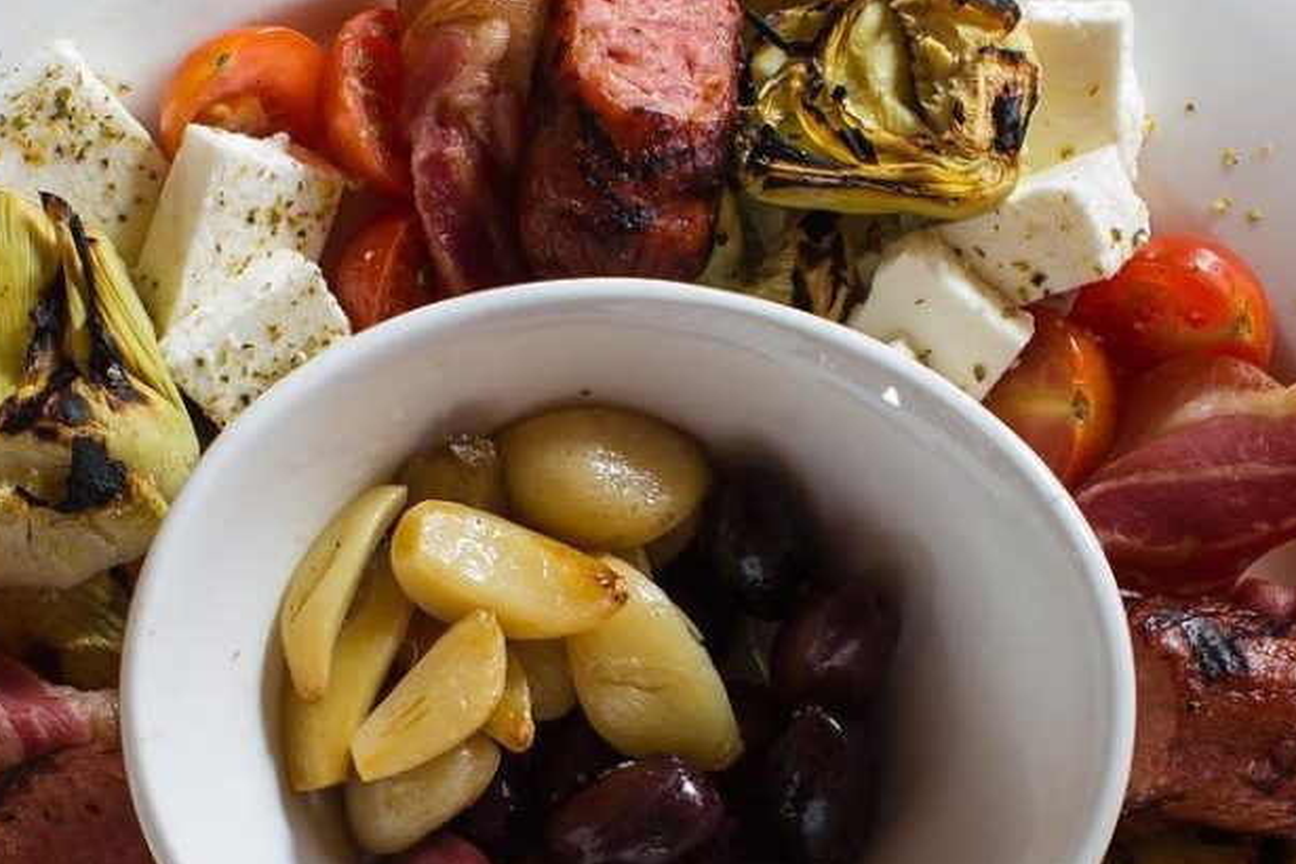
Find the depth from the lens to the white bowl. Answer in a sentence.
The estimated depth of the white bowl from the camera is 0.432 metres.
